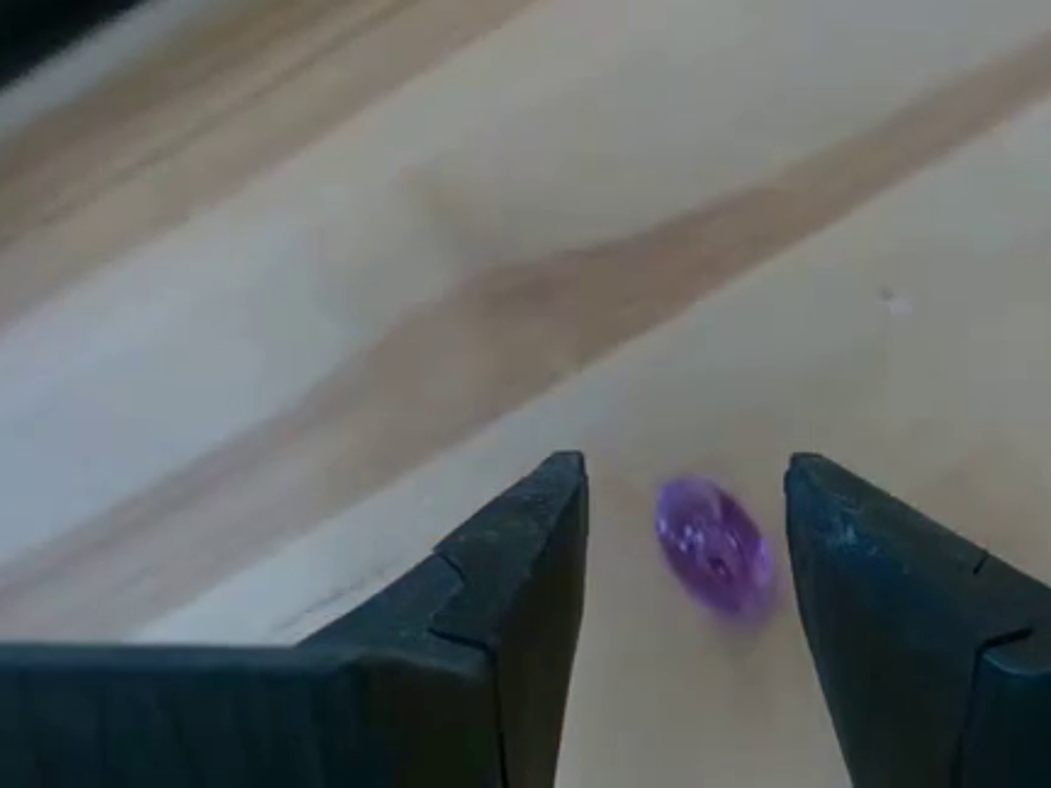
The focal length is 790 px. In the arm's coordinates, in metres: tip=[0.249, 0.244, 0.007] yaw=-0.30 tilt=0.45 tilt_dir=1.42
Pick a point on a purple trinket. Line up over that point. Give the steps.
Purple trinket: at (709, 550)
Going straight down, the gripper lands at: (694, 487)
Gap right in the picture ≈ 0.002 m
Gap up in the picture ≈ -0.010 m
Picture right, in the arm's axes = (cos(yaw), sin(yaw)) = (cos(-0.30), sin(-0.30)) = (0.955, -0.296)
Picture up, in the arm's axes = (-sin(yaw), cos(yaw)) = (0.296, 0.955)
Move = gap right × picture right + gap up × picture up = 0.002 × (0.955, -0.296) + (-0.010) × (0.296, 0.955) = (-0.001, -0.010) m
New position = tip + move = (0.249, 0.244) + (-0.001, -0.010) = (0.248, 0.234) m
Length of the move = √((-0.001)² + (-0.010)²) = 0.010 m
Lined up already (within 0.02 m)? 0.010 < 0.02, so yes
